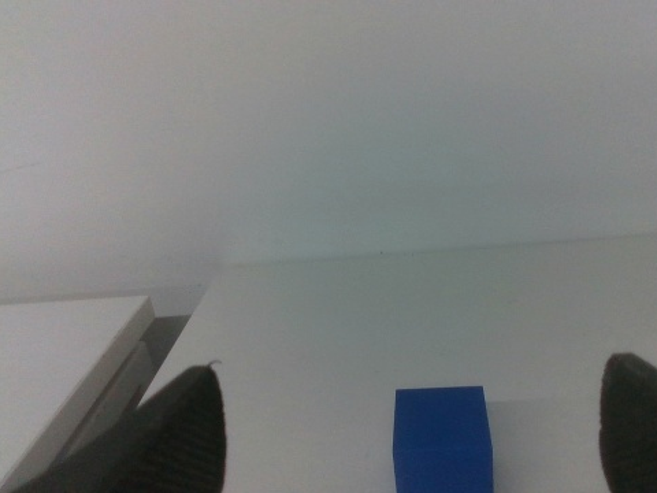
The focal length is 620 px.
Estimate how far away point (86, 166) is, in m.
0.613
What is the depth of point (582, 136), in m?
0.592
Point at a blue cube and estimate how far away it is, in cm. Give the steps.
Position in the image: (441, 449)
Opposite edges: (393, 439), (489, 439)
Size in the image = 489 - 393 = 96 px
True size ≈ 4.9 cm
Distance from the camera = focal length * true size / size in the image = 620 * 4.9 / 96 = 31.6 cm
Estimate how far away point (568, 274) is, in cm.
57.3
